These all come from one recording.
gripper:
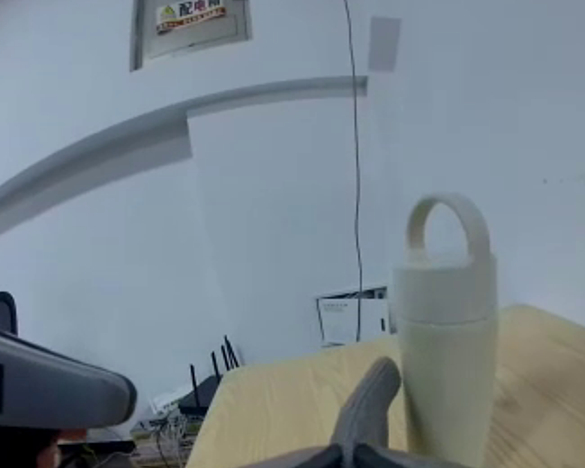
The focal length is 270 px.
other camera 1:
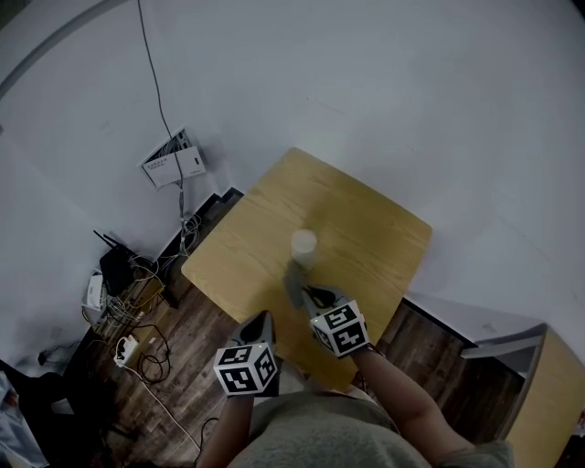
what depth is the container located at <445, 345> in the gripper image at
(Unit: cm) Roughly 11.1 cm
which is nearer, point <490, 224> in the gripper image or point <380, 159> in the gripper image Point <490, 224> in the gripper image
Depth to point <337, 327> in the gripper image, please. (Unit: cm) Roughly 99.5 cm
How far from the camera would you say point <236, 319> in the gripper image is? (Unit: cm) Roughly 104.3 cm
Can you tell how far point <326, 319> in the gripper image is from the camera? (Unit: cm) Roughly 102.5 cm
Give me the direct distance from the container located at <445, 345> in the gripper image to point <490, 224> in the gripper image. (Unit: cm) Roughly 57.7 cm
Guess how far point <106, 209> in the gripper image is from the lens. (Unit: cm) Roughly 114.9 cm
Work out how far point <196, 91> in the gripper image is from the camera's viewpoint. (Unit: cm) Roughly 98.5 cm
